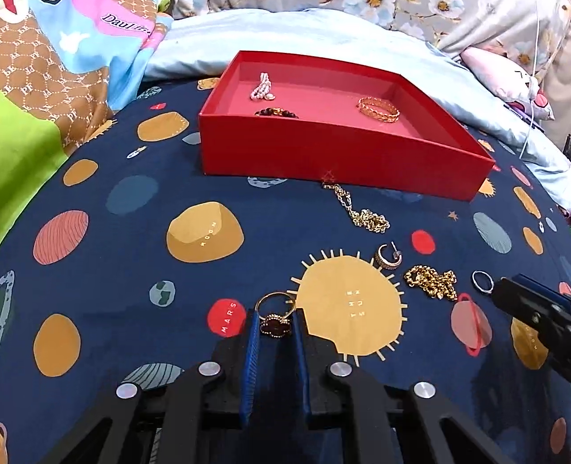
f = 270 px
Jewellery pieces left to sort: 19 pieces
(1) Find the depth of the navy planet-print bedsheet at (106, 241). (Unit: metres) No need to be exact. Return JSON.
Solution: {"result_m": 0.15}
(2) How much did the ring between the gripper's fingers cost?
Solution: I can't tell its price from a photo.
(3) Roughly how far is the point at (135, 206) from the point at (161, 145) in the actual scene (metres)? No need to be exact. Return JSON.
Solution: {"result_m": 0.08}
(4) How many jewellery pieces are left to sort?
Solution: There are 19 pieces left to sort.
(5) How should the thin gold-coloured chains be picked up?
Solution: Pinch them gently and lift slowly so they don't snag, tangle or snap.
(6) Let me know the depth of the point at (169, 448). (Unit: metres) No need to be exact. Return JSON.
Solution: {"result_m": 0.04}
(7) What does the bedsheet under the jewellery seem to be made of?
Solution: It seems to be made of soft woven fabric, perhaps cotton.
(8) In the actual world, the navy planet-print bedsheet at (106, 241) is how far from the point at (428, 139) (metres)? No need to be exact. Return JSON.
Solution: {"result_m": 0.34}
